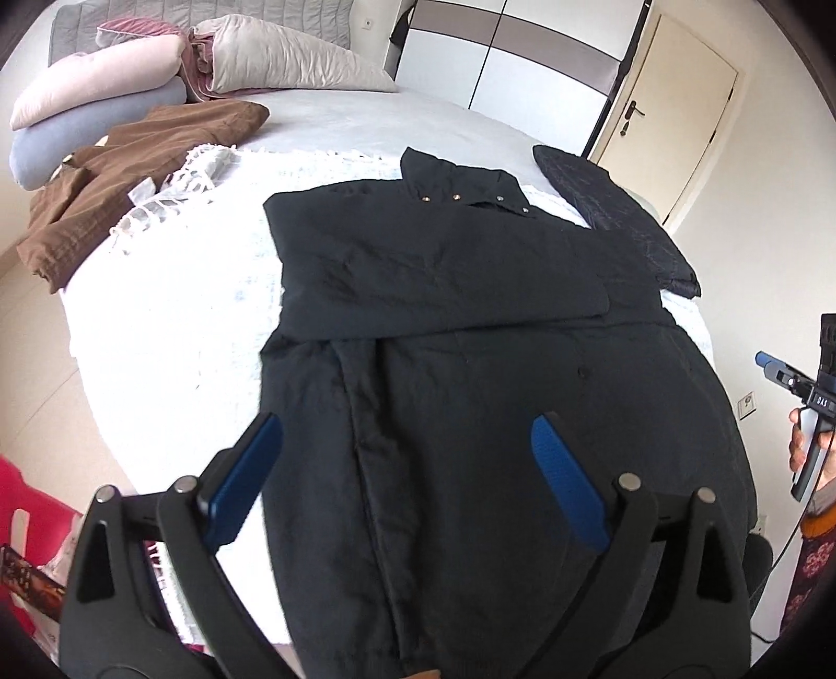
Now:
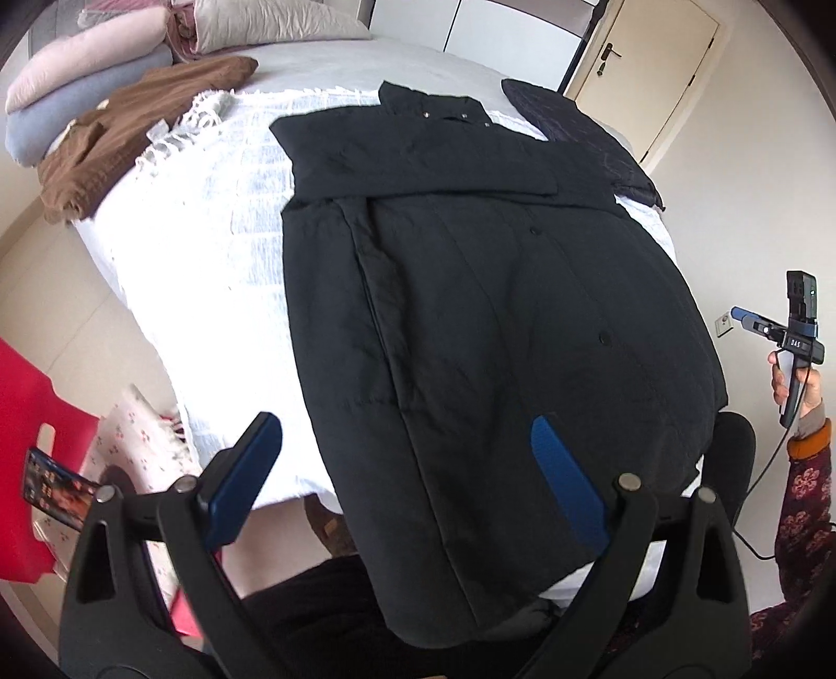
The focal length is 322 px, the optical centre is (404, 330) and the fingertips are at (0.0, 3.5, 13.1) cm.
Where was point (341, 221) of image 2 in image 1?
[337, 387]
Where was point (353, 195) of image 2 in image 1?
[357, 337]
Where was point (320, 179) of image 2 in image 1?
[313, 309]
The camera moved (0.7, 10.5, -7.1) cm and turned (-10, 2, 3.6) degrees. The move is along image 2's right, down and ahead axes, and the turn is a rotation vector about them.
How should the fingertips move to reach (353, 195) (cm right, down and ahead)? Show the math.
Same point in image 1: (357, 337)
Lens distortion: too large to triangulate
Estimated depth ≈ 30.9 cm
Right of the camera ≈ -5.3 cm
Down from the camera ≈ -14.1 cm
Offset = (right, down, depth) - fingertips = (-5.3, -14.1, 30.9) - (0.0, 3.5, 13.1) = (-5.3, -17.6, 17.8) cm
Between the fingers? no
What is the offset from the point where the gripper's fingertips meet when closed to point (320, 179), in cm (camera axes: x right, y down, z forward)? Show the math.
Same point in image 1: (313, 309)
Lens distortion: too large to triangulate
Estimated depth ≈ 29.9 cm
Right of the camera ≈ -8.7 cm
Down from the camera ≈ -15.6 cm
Offset = (right, down, depth) - fingertips = (-8.7, -15.6, 29.9) - (0.0, 3.5, 13.1) = (-8.7, -19.1, 16.8) cm
Between the fingers? no
